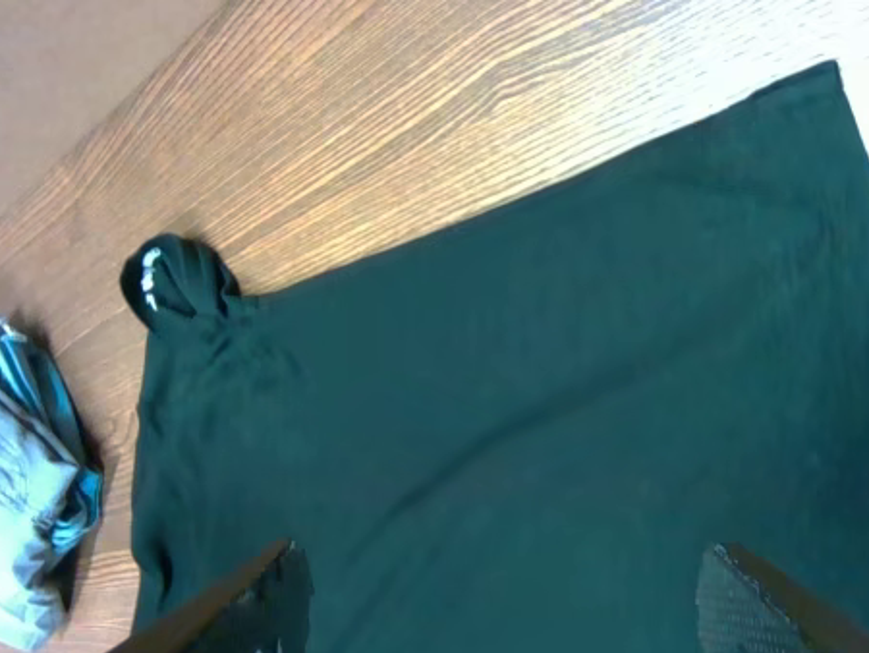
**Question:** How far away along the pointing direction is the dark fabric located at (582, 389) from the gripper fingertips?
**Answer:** About 22.3 centimeters, forward only.

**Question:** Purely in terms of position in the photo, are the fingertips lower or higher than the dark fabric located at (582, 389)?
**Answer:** The fingertips are lower in the photo.

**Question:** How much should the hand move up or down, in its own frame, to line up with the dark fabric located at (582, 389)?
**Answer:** The gripper should go 8.9 centimeters down.

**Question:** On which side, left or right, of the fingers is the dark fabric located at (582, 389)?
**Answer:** Confirmed: right.

